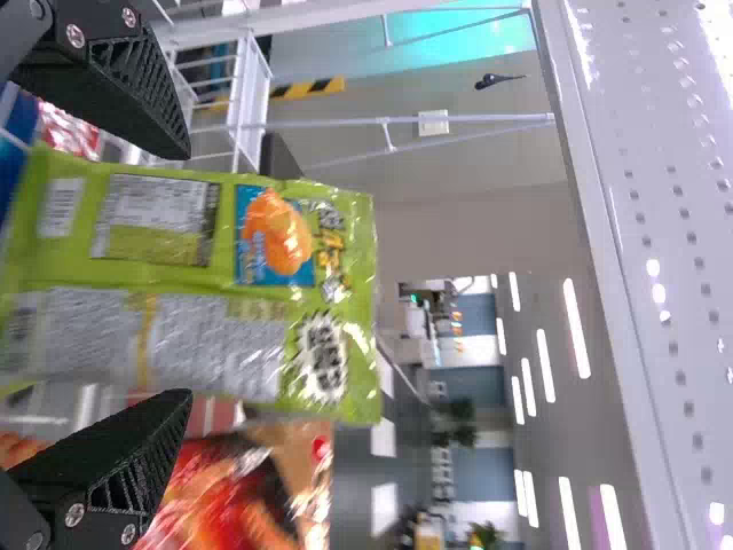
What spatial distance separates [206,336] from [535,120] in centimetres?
147.4

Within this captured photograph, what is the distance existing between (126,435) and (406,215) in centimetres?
168.0

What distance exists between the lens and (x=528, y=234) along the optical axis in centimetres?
191.4

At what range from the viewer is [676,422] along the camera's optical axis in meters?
0.231

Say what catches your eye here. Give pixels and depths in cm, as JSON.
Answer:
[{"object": "green snack bag", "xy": [252, 308], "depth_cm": 26.0}]

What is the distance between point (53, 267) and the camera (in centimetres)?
24.8

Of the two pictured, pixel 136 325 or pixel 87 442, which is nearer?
pixel 87 442

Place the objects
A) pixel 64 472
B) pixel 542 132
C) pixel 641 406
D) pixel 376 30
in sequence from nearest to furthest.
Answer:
pixel 64 472
pixel 641 406
pixel 542 132
pixel 376 30

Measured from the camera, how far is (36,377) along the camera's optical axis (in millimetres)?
233

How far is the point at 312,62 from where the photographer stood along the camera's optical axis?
207.6 centimetres

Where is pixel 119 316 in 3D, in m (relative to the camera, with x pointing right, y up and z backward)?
(-0.137, -0.024, -0.243)

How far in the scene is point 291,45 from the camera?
2.157 metres

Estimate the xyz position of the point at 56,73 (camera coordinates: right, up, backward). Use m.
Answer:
(-0.078, 0.049, -0.111)

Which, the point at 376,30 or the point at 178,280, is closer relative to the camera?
the point at 178,280

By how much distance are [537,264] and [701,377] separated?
2.033 m

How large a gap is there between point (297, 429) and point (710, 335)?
0.763ft

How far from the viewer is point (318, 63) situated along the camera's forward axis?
2.061 m

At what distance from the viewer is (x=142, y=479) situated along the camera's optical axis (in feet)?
0.384
